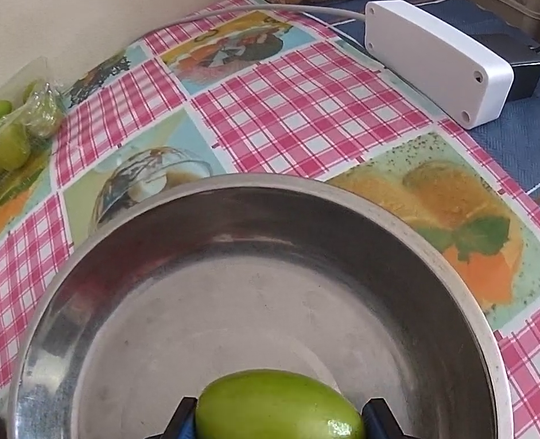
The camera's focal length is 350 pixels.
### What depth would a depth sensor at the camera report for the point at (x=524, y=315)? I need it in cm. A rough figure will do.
13 centimeters

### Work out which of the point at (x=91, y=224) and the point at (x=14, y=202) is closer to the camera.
the point at (x=91, y=224)

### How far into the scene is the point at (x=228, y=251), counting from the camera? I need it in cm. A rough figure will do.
18 centimeters

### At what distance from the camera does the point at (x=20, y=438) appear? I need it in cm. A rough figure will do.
12 centimeters

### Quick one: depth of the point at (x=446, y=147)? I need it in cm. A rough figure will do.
19 centimeters

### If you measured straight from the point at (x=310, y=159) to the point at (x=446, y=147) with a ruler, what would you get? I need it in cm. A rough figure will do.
8 centimeters

